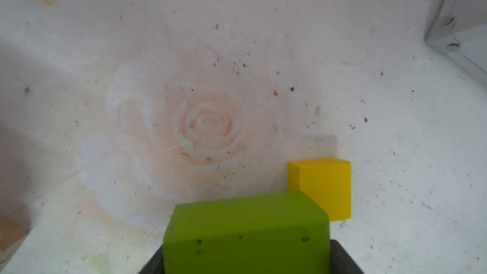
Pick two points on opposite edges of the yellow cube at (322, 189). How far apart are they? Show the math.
Physical span ≈ 3.3 cm
Opposite edges: (289, 190), (350, 189)
Span in pixels = sqrt((350 - 289)^2 + (190 - 189)^2) = 61 px
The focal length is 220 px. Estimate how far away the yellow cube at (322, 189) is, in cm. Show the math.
Depth = focal length * physical span / span in pixels = 220 * 3.3 / 61 = 11.9 cm
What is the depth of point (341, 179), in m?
0.119
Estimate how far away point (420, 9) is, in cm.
14.4
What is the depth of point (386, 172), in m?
0.144
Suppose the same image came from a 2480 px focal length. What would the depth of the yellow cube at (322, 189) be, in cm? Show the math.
Depth = focal length * physical span / span in pixels = 2480 * 3.3 / 61 = 134.2 cm
